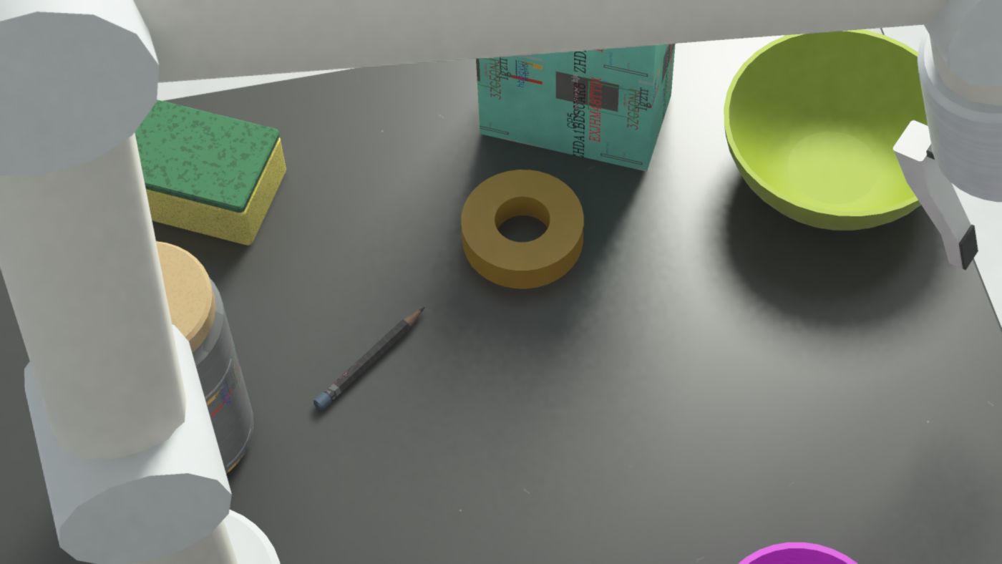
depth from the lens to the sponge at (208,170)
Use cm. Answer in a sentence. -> The camera sees the sponge at (208,170) at a depth of 109.8 cm.
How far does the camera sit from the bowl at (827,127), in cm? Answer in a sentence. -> From the lens, the bowl at (827,127) is about 114.8 cm away.
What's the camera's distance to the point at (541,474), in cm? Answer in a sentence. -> From where the picture was taken, the point at (541,474) is about 103.2 cm away.
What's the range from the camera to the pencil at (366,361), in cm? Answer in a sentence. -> The distance from the camera to the pencil at (366,361) is 106.5 cm.
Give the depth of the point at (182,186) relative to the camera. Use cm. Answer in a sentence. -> In this image, the depth of the point at (182,186) is roughly 109.2 cm.
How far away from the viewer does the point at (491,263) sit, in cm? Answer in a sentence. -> The point at (491,263) lies at roughly 108.4 cm from the camera.
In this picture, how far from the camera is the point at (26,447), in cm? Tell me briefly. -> The point at (26,447) is at a depth of 104.9 cm.
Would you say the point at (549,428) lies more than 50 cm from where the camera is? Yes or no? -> Yes
